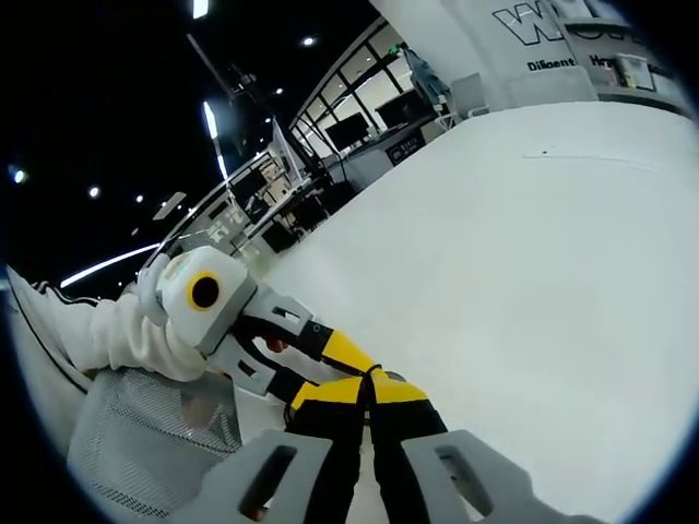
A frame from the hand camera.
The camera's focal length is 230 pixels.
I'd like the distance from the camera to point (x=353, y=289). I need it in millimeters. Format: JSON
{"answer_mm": 285}

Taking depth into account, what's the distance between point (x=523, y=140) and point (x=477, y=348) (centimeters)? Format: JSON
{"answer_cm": 47.1}

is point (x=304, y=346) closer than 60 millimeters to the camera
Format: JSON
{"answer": false}

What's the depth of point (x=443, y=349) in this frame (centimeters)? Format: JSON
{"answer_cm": 15.5}

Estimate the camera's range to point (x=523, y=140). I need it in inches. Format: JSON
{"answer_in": 13.6}

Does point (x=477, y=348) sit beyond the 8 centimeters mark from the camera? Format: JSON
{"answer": true}

